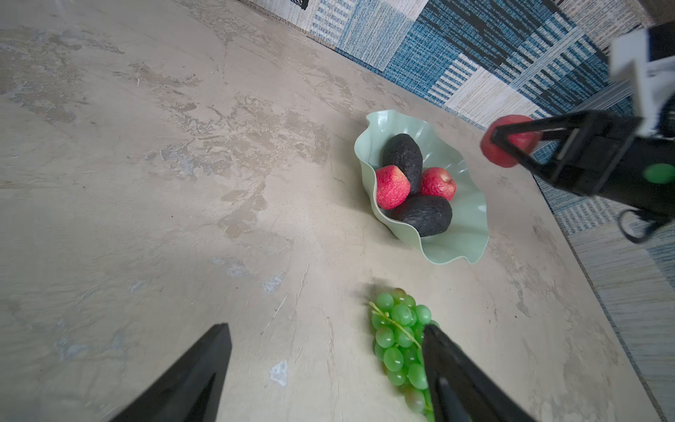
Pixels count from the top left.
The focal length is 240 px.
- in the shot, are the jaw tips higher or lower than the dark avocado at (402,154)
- Lower.
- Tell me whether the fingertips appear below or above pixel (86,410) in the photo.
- Above.
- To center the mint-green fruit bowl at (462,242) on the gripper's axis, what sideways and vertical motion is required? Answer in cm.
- 19 cm to the right / 10 cm down.
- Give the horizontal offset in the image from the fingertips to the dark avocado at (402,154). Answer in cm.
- 11 cm to the right.
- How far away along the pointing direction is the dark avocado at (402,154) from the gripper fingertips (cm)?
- 27 cm.
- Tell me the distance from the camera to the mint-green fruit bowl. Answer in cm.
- 32 cm.
